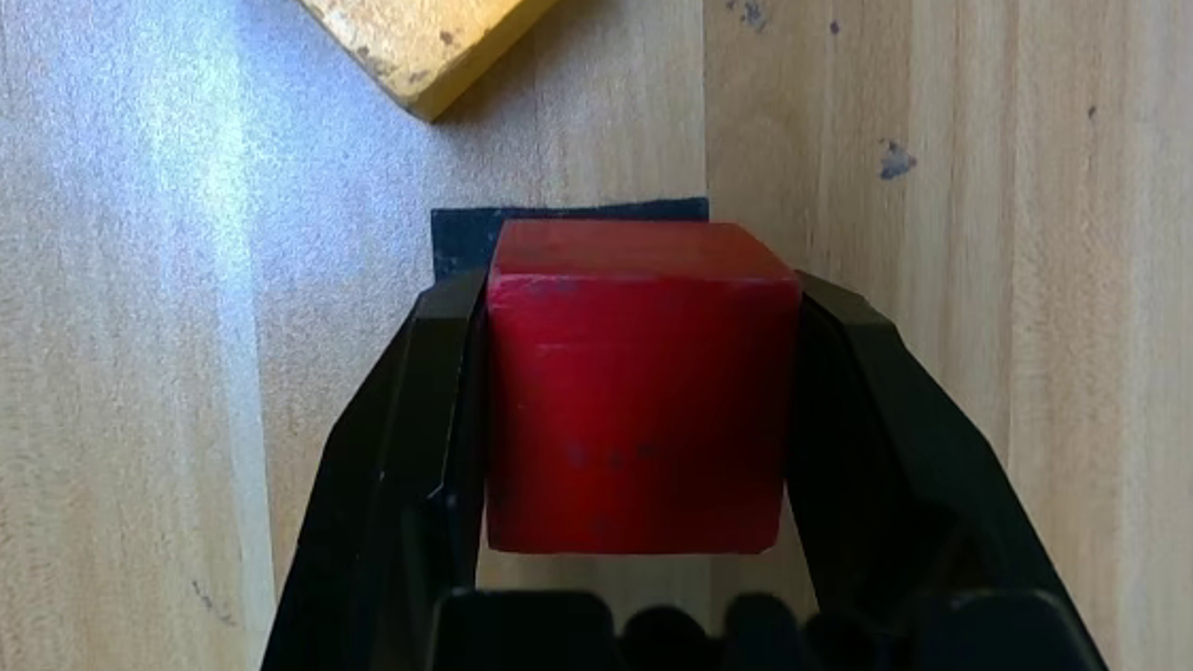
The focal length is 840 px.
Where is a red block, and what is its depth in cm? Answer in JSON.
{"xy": [642, 336], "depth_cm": 11.0}
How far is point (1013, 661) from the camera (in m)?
0.06
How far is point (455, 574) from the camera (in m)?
0.08
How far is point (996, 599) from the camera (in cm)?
6.2
